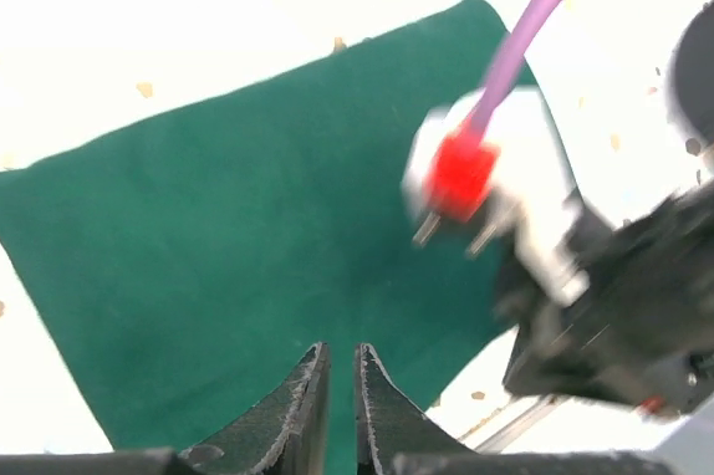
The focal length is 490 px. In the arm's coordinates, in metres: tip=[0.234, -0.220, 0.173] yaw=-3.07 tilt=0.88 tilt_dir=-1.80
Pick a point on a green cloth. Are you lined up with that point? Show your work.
Green cloth: at (230, 231)
Where the gripper would land if it went straight down: (263, 305)
Gap right in the picture ≈ -0.020 m
Gap up in the picture ≈ 0.045 m
Picture right, in the arm's axes = (cos(yaw), sin(yaw)) = (cos(-3.07), sin(-3.07)) = (-0.997, -0.072)
Picture up, in the arm's axes = (-sin(yaw), cos(yaw)) = (0.072, -0.997)
Move = gap right × picture right + gap up × picture up = -0.020 × (-0.997, -0.072) + 0.045 × (0.072, -0.997) = (0.023, -0.043) m
Goal = tip + move = (0.234, -0.220) + (0.023, -0.043) = (0.257, -0.263) m
Length of the move = √(0.023² + (-0.043)²) = 0.049 m
Lined up (within 0.02 m)? 0.049 ≥ 0.02, so no
